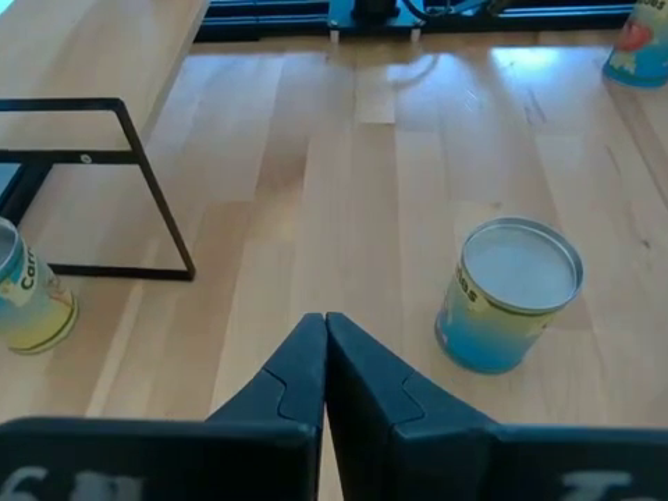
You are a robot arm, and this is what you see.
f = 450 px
If the blue-labelled can at x=515, y=284 and the blue can at x=645, y=57 were towed in a line straight toward the camera, would the blue-labelled can at x=515, y=284 be in front? Answer: Yes
Which side of the photo, top or bottom, should a crop start from so that the blue can at x=645, y=57 disappears before the blue-labelled can at x=515, y=284? Answer: Top
From the viewpoint of someone facing the lens, which side is the blue-labelled can at x=515, y=284 on when compared to the blue can at x=645, y=57, right or left? Answer: Right
